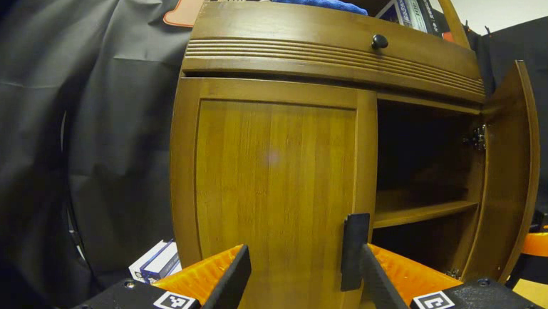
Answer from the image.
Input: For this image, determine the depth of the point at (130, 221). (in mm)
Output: The camera is 549 millimeters from the point at (130, 221).
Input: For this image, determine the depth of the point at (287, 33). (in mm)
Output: The camera is 275 millimeters from the point at (287, 33).
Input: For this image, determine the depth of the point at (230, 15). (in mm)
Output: The camera is 272 millimeters from the point at (230, 15).
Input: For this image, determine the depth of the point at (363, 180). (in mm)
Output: The camera is 276 millimeters from the point at (363, 180).
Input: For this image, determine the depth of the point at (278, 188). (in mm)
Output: The camera is 271 millimeters from the point at (278, 188).
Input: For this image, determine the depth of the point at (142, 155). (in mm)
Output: The camera is 564 millimeters from the point at (142, 155).
